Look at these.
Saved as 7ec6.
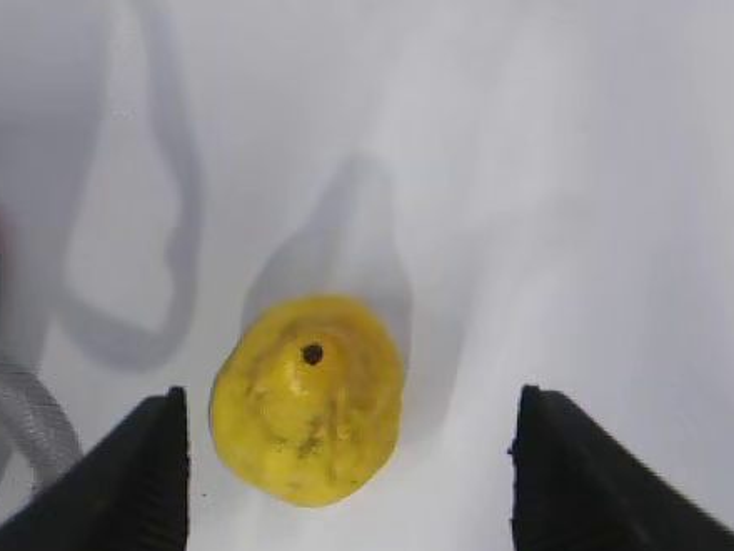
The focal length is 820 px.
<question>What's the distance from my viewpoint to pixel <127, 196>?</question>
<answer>14.7 inches</answer>
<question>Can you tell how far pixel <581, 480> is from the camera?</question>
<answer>3.6 inches</answer>
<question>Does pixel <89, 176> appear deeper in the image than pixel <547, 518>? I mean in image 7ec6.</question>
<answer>Yes</answer>
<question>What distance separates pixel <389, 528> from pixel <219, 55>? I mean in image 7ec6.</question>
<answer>8.7 inches</answer>
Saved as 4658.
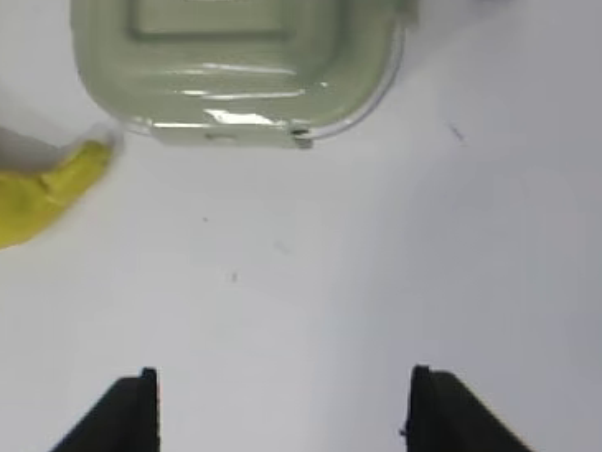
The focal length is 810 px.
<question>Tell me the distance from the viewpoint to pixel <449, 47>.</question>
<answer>10.5 inches</answer>
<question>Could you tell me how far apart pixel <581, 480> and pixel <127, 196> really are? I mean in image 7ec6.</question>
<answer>12.5 inches</answer>
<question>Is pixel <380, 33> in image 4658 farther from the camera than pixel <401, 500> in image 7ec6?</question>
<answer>No</answer>
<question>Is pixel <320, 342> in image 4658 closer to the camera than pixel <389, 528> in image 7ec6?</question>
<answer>Yes</answer>
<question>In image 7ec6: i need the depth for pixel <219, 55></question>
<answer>14.8 inches</answer>
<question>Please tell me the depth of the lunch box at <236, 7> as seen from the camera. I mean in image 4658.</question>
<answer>9.0 inches</answer>
